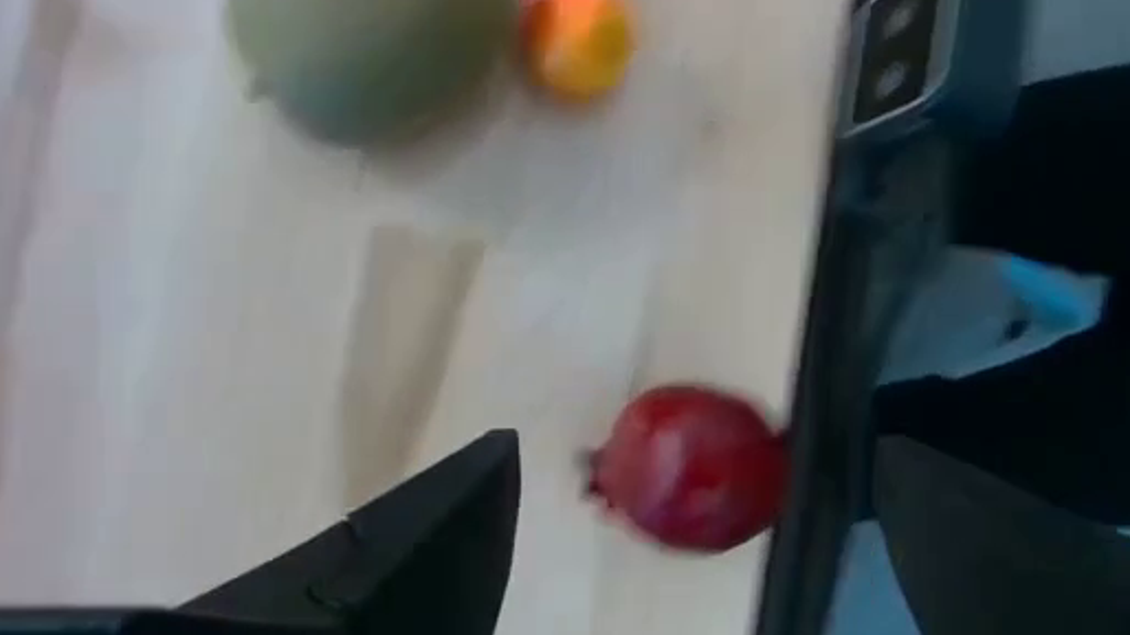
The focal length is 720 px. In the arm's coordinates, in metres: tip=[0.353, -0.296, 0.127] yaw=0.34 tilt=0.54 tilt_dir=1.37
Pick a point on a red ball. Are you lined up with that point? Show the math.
Red ball: at (689, 469)
Spot straight below the gripper: (559, 447)
Offset right in the image ≈ 0.023 m
Offset up in the image ≈ -0.004 m
Image right, in the arm's axes = (cos(yaw), sin(yaw)) = (cos(0.34), sin(0.34)) = (0.943, 0.333)
Image up, in the arm's axes = (-sin(yaw), cos(yaw)) = (-0.333, 0.943)
Move = offset right × image right + offset up × image up = 0.023 × (0.943, 0.333) + (-0.004) × (-0.333, 0.943) = (0.023, 0.004) m
Target = tip + move = (0.353, -0.296) + (0.023, 0.004) = (0.376, -0.292) m
Distance to move = √(0.023² + 0.004²) = 0.023 m
Lined up (within 0.02 m)? 0.023 ≥ 0.02, so no
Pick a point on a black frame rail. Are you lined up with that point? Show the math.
Black frame rail: at (827, 385)
Spot straight below the gripper: (559, 447)
Offset right in the image ≈ 0.086 m
Offset up in the image ≈ 0.019 m
Image right, in the arm's axes = (cos(yaw), sin(yaw)) = (cos(0.34), sin(0.34)) = (0.943, 0.333)
Image up, in the arm's axes = (-sin(yaw), cos(yaw)) = (-0.333, 0.943)
Move = offset right × image right + offset up × image up = 0.086 × (0.943, 0.333) + 0.019 × (-0.333, 0.943) = (0.075, 0.047) m
Target = tip + move = (0.353, -0.296) + (0.075, 0.047) = (0.428, -0.249) m
Distance to move = √(0.075² + 0.047²) = 0.089 m
Lined up (within 0.02 m)? 0.089 ≥ 0.02, so no
